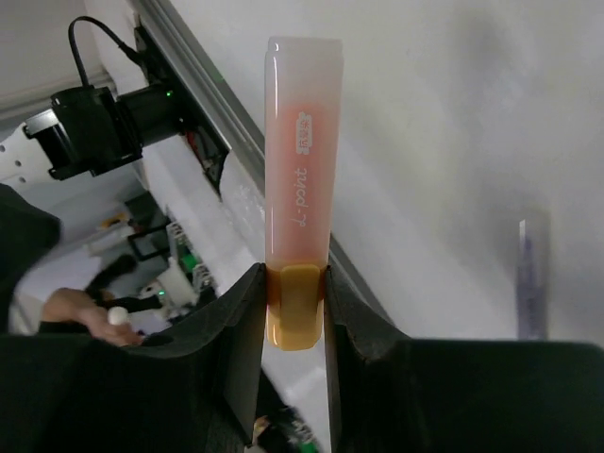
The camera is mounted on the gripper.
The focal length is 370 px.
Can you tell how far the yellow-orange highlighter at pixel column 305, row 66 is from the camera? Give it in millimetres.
It's about 106 millimetres away.
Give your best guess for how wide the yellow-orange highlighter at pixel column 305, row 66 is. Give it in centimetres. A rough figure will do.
2 centimetres or so.
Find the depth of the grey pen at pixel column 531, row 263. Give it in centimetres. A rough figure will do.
Looks like 17 centimetres.
